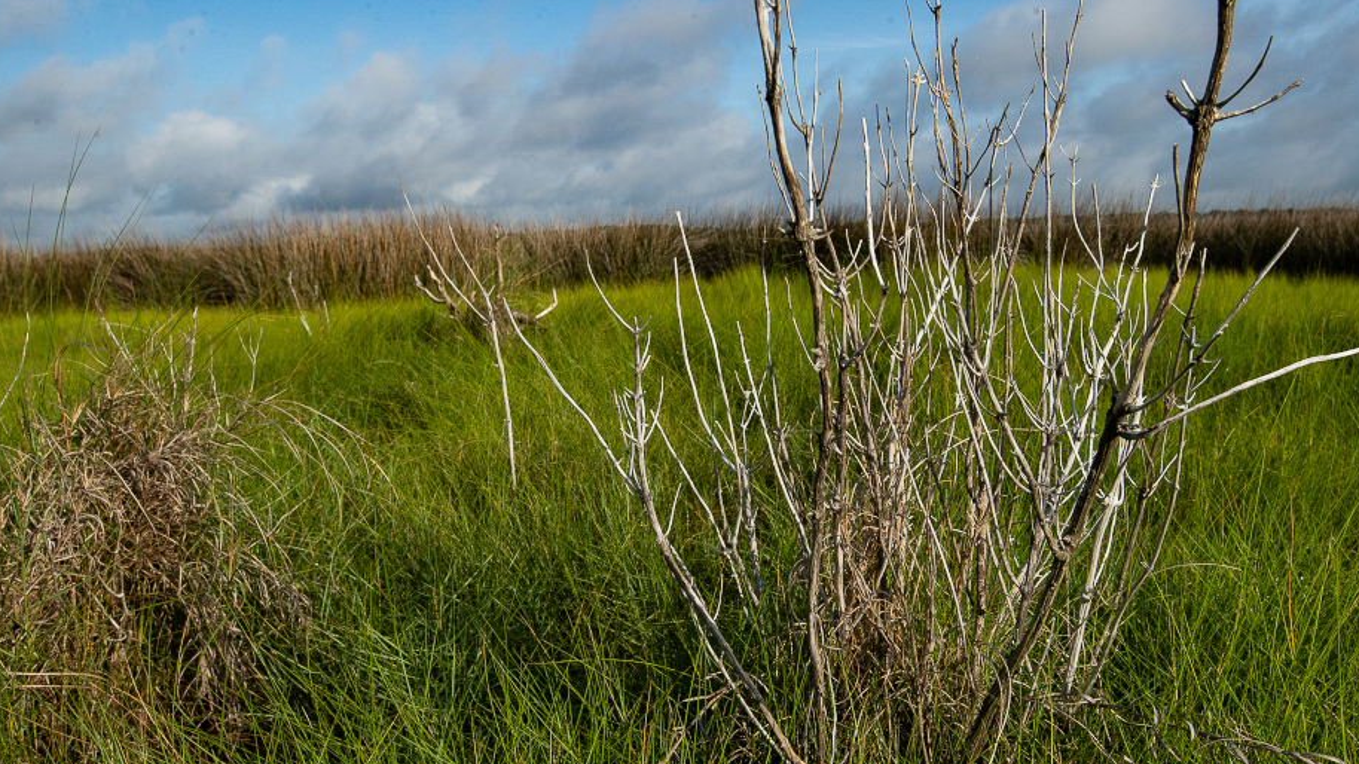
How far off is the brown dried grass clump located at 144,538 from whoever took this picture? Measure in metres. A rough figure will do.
2.0
